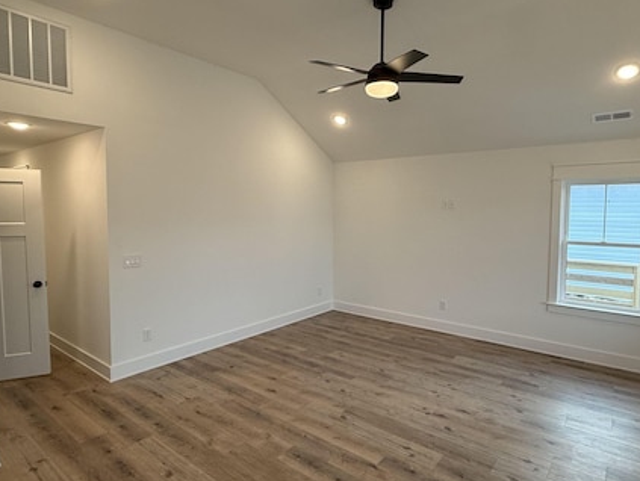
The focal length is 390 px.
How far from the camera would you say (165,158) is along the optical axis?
4.13 m

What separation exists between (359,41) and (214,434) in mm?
3473

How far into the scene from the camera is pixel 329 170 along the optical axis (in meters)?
6.21

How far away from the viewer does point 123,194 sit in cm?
386

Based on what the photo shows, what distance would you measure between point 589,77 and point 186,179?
158 inches

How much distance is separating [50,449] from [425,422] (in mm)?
2657

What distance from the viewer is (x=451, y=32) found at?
10.6 ft

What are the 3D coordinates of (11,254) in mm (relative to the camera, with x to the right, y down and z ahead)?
(-2958, 133, 4082)

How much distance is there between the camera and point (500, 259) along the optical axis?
15.3 feet

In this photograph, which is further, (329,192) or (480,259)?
(329,192)

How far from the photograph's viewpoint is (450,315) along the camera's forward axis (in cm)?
515

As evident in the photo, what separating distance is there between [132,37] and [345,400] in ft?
12.7

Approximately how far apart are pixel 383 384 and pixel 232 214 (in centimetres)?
259

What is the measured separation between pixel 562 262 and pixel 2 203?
5.84 m

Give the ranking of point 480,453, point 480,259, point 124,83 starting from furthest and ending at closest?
point 480,259 → point 124,83 → point 480,453

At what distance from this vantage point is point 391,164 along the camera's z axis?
5615 millimetres

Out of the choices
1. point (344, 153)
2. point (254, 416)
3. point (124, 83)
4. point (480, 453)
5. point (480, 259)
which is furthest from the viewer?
point (344, 153)

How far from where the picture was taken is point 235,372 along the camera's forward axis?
4.05 metres

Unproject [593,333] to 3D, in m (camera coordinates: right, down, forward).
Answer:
(2.99, 1.01, 4.04)

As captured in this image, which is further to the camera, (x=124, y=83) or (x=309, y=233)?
(x=309, y=233)

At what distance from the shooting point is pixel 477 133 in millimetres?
4454

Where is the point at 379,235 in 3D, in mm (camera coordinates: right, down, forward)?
(913, -83, 5829)

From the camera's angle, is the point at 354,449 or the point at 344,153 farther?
the point at 344,153
